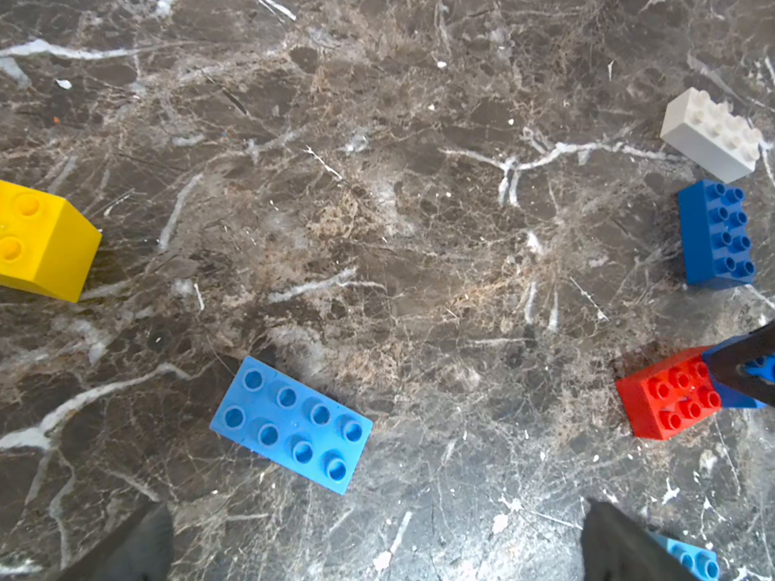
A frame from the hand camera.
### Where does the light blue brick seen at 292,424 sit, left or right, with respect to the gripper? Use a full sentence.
The light blue brick seen at 292,424 is positioned to the gripper's left.

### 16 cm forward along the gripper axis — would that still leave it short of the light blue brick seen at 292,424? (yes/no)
no

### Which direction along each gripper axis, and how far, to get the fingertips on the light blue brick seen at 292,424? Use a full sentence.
Measured from the fingertips in the tool frame, the light blue brick seen at 292,424 lies 3.6 cm left, 3.9 cm down and 7.2 cm forward.

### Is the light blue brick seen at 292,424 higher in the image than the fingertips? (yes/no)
Yes.

